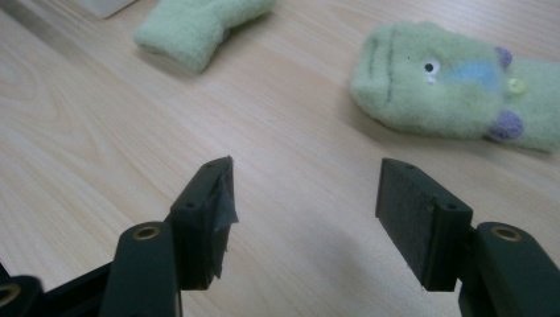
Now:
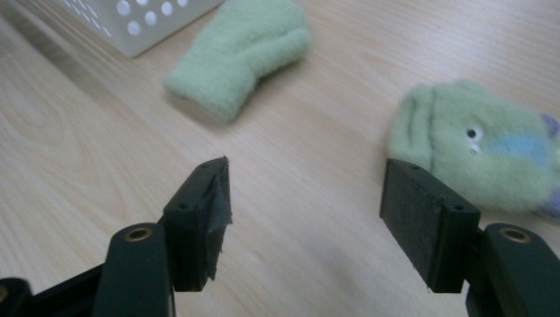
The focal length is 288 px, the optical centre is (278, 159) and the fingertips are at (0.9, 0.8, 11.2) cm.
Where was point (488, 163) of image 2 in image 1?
[442, 90]
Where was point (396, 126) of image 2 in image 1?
[358, 64]
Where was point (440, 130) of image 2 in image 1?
[398, 63]
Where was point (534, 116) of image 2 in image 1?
[486, 46]
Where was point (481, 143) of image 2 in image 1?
[437, 75]
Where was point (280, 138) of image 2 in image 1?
[248, 84]
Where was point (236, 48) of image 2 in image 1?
[204, 0]
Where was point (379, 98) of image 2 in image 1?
[345, 45]
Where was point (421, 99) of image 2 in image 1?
[382, 38]
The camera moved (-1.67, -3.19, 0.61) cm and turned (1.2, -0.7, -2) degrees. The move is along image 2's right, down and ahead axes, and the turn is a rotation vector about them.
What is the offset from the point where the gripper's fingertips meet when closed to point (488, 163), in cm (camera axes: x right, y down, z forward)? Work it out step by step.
In image 1: (442, 90)
Lens distortion: small
With the camera's turn undone = (442, 90) rotated by (-1.2, 0.7, 2) degrees = (448, 102)
Parallax in y = 102 − 163 = -61 px
Pixels from centre = 102 − 159 = -57 px
Depth = (focal length × move down − pixels from centre × move ahead) ÷ parallax = (288 × (-3.19) − (-57) × 0.61) ÷ (-61) = (-918.72 − (-34.77)) ÷ (-61) = -883.95 ÷ (-61) = 14.5 cm
Right of the camera = (x − centre x) × depth ÷ focal length = (488 − 278) × 14.5 ÷ 288 = 10.6 cm
Down from the camera = (y − centre y) × depth ÷ focal length = (163 − 159) × 14.5 ÷ 288 = 0.2 cm
From the fingertips = (right, down, depth) − fingertips = (10.6, 0.2, 14.5) − (0.9, 0.8, 11.2) = (9.7, -0.6, 3.3) cm
Between the fingers? no
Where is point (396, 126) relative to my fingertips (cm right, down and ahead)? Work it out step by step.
In image 1: (358, 64)
Lens distortion: small
With the camera's turn undone = (358, 64) rotated by (-1.2, 0.7, 2) degrees = (364, 73)
Parallax in y = 73 − 126 = -53 px
Pixels from centre = 73 − 159 = -86 px
Depth = (focal length × move down − pixels from centre × move ahead) ÷ parallax = (288 × (-3.19) − (-86) × 0.61) ÷ (-53) = (-918.72 − (-52.46)) ÷ (-53) = -866.26 ÷ (-53) = 16.3 cm
Right of the camera = (x − centre x) × depth ÷ focal length = (396 − 278) × 16.3 ÷ 288 = 6.7 cm
Down from the camera = (y − centre y) × depth ÷ focal length = (126 − 159) × 16.3 ÷ 288 = -1.9 cm
From the fingertips = (right, down, depth) − fingertips = (6.7, -1.9, 16.3) − (0.9, 0.8, 11.2) = (5.8, -2.7, 5.1) cm
Between the fingers? no
